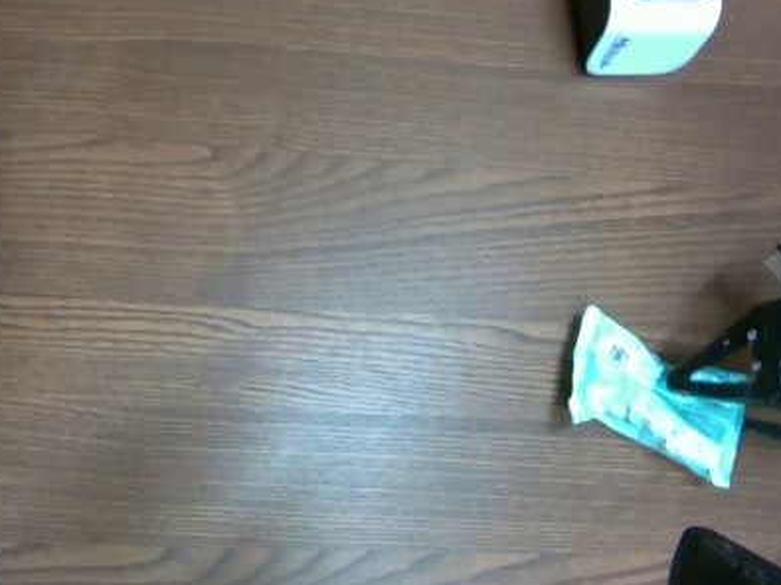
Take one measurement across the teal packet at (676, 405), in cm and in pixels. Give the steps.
Actual size ≈ 13.0 cm
Opposite edges: (574, 360), (741, 434)
Apparent size = √((741 − 574)² + (434 − 360)²) = 183 px
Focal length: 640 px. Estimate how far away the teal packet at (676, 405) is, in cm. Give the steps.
Distance = focal length × actual size ÷ apparent size = 640 × 13.0 ÷ 183 = 45.5 cm
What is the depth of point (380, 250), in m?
0.47
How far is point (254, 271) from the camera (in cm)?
45.8
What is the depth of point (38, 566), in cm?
40.5
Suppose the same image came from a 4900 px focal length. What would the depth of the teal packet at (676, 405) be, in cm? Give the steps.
Distance = focal length × actual size ÷ apparent size = 4900 × 13.0 ÷ 183 = 348.1 cm
